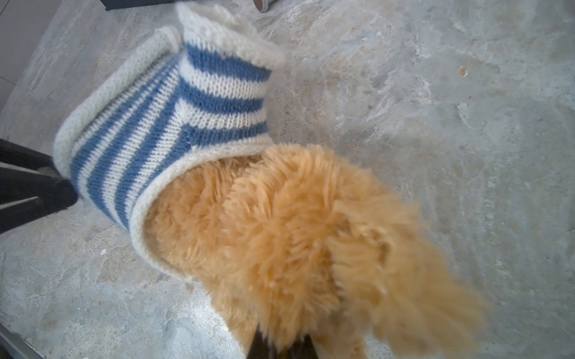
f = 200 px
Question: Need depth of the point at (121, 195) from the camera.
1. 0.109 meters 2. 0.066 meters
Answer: 1.

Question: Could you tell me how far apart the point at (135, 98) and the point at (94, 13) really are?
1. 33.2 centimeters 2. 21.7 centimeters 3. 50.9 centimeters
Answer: 3.

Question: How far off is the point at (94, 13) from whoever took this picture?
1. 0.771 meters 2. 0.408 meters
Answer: 2.

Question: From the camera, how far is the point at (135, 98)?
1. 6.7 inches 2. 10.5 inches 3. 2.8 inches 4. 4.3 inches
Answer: 4.

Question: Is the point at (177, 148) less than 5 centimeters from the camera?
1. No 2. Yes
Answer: 1.

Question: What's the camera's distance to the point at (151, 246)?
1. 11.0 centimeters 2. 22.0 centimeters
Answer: 1.

